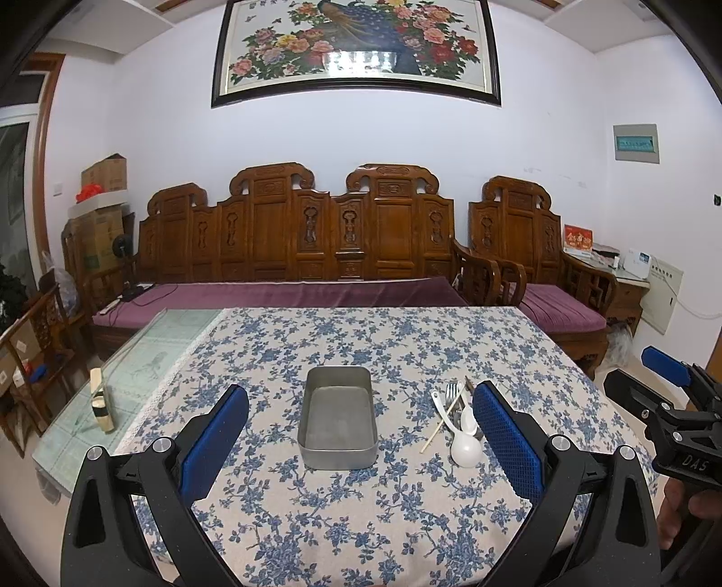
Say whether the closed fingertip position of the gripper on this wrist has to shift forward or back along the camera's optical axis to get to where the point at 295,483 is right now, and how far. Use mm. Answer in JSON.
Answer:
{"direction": "forward", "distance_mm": 218}

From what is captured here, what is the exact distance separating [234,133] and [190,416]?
5.277ft

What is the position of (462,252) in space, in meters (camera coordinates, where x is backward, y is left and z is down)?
(-1.287, -0.503, -0.272)

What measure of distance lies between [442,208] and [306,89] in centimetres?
108.2

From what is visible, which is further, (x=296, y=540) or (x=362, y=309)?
(x=362, y=309)

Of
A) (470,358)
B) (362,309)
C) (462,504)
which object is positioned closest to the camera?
(462,504)

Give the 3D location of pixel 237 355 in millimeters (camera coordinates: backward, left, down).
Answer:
(-655, 316, 124)

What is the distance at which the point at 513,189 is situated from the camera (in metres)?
1.410

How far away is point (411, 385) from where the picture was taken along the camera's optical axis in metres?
0.568

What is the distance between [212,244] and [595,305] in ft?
7.458

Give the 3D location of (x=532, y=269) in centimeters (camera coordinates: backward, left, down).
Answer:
(-150.3, -108.6, -24.0)

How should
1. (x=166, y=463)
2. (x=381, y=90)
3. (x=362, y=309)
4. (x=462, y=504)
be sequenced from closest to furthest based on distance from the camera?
(x=166, y=463) < (x=462, y=504) < (x=362, y=309) < (x=381, y=90)

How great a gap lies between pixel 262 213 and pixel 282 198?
144 millimetres

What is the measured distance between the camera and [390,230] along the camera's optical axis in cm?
148.9

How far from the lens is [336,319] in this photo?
85.1 centimetres

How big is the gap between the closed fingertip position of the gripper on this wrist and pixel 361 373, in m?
0.424

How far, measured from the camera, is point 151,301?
1242 millimetres

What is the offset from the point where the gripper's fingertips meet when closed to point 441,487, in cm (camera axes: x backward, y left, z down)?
(-21.0, -12.1, 23.5)

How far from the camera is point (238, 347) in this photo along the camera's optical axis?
69.1 cm

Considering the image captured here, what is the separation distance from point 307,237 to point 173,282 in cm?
96.3

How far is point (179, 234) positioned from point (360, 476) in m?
1.772

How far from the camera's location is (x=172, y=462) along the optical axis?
0.060 m

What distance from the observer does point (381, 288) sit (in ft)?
4.519

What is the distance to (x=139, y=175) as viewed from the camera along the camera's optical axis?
1.372 metres

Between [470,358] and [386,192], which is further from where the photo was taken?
[386,192]

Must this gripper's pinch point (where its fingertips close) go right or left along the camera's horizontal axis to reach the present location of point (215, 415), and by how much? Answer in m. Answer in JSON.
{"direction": "left", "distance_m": 0.053}

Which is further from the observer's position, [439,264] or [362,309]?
[439,264]
